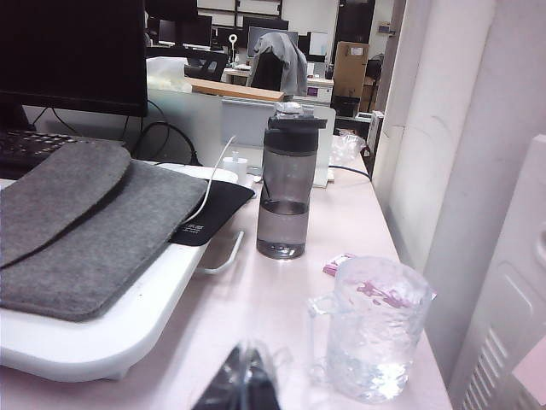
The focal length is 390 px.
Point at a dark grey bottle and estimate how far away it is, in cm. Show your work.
Position in the image: (286, 189)
Endpoints: (274, 258), (296, 118)
Size in the image = sqrt((296 - 274)**2 + (258 - 118)**2) = 142 px
Physical size ~ 19.0 cm
Depth = focal length * physical size / size in the image = 390 * 19.0 / 142 = 52.2 cm
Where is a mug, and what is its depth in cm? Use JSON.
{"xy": [375, 334], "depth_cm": 29.8}
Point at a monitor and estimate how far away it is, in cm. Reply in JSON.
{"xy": [72, 51], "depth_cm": 55.2}
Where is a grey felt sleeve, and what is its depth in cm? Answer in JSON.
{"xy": [78, 222], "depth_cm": 42.0}
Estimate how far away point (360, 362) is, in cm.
31.1
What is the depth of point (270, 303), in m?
0.44
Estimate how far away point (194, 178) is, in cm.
53.3
